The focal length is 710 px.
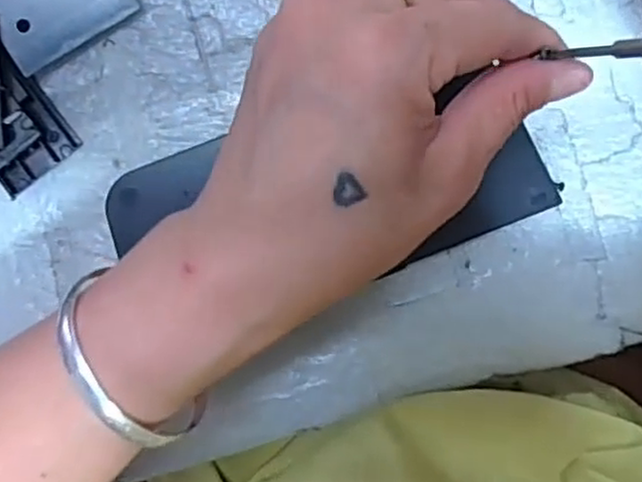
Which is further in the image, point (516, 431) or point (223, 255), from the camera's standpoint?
point (516, 431)

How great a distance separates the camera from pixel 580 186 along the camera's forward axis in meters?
0.292

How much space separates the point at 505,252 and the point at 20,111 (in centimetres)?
20.4

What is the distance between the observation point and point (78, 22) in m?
0.280

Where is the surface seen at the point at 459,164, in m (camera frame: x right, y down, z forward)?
(0.038, -0.021, 0.192)

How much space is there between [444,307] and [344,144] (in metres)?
0.142

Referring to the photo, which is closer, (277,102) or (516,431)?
(277,102)

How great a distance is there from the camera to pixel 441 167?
188mm

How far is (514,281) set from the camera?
0.966 feet

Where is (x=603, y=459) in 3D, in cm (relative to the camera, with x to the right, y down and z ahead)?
(10.6, 8.0, 28.1)

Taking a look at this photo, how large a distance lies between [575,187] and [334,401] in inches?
5.15

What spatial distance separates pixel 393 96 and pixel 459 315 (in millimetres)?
150

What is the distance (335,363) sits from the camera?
295 millimetres

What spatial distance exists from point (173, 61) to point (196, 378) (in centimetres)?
14.8

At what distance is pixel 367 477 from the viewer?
0.746ft

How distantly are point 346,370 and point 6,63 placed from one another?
0.183 m

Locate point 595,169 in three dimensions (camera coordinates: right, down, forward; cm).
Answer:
(11.3, -3.0, 29.1)

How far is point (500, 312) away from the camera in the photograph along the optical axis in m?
0.297

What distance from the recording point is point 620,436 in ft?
0.949

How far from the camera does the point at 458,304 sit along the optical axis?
296 mm
